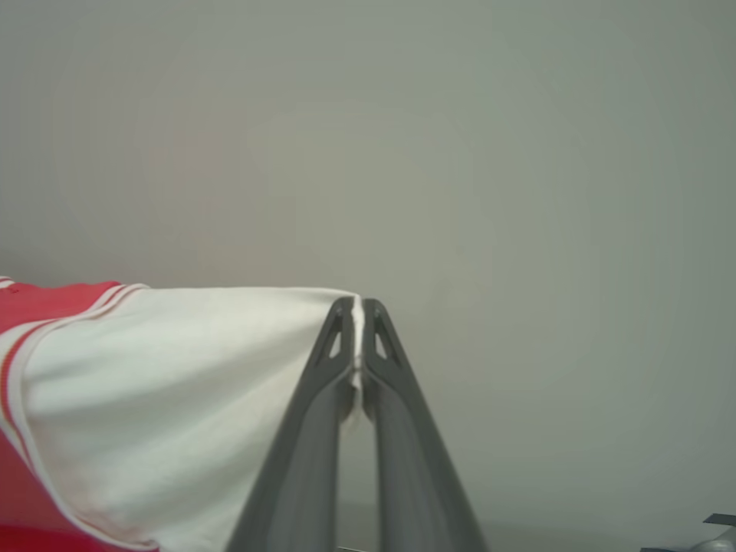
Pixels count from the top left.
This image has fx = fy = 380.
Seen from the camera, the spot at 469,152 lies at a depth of 10.1 inches.
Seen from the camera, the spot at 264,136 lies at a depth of 9.3 inches.
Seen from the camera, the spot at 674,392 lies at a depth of 11.0 inches.
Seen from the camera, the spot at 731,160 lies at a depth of 10.4 inches.
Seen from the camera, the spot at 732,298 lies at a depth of 11.7 inches.
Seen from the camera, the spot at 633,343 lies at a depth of 10.6 inches.
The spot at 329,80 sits 10.1 inches from the camera.
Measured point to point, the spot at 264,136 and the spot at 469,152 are 5.4 inches apart.
